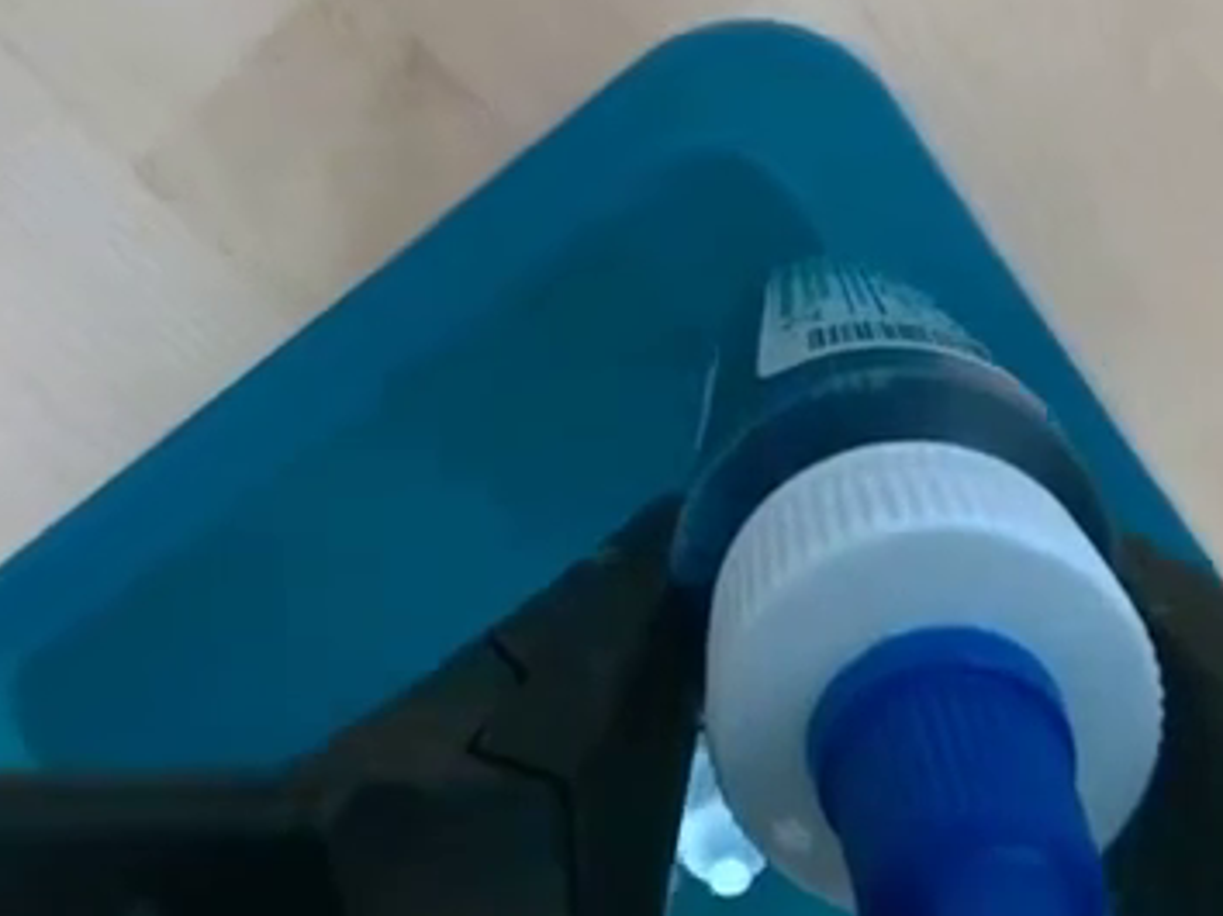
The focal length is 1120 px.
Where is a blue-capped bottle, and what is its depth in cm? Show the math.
Pixel: (934, 686)
Opposite edges: (706, 679), (1122, 592)
Size in pixels = √((1122 − 706)² + (679 − 592)²) = 425 px
Physical size ≈ 2.7 cm
Distance from the camera = focal length × physical size ÷ size in pixels = 1120 × 2.7 ÷ 425 = 7.1 cm
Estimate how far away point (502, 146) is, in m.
0.182
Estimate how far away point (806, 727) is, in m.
0.070
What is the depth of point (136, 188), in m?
0.179
